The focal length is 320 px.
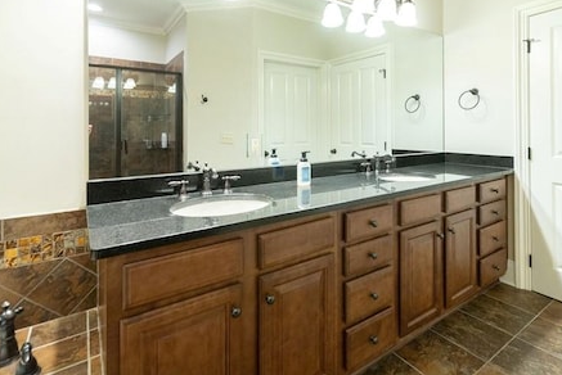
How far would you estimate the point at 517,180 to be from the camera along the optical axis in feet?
7.19

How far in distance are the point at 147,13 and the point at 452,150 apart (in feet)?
7.91

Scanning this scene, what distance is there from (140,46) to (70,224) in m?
0.82

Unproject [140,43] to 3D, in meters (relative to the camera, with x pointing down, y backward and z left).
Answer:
(-0.68, -1.47, 0.64)

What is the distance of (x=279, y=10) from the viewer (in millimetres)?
1810

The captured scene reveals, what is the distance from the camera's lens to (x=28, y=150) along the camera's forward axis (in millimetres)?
1234

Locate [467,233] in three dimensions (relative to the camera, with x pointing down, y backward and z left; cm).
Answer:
(27, -189, -114)

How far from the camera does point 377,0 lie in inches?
80.9

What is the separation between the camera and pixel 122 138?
1454 mm

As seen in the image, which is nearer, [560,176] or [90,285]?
[90,285]

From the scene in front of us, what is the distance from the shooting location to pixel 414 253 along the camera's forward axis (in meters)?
1.60

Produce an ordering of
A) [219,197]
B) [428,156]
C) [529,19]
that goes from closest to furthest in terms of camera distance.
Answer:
[219,197] → [529,19] → [428,156]

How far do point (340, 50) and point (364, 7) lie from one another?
1.02ft

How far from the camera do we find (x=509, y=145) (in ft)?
7.22

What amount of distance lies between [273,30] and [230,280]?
1451 mm

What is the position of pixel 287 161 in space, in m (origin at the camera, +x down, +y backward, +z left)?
(-0.17, -1.93, -0.05)

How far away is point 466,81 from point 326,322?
2.19 metres

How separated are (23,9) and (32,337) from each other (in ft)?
3.79

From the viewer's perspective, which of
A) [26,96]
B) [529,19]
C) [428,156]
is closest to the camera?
[26,96]

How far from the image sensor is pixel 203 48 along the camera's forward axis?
1.63 metres

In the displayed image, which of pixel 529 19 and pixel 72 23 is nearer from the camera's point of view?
pixel 72 23

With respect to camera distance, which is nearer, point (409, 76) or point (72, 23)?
point (72, 23)

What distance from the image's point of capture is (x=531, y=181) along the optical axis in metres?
2.12
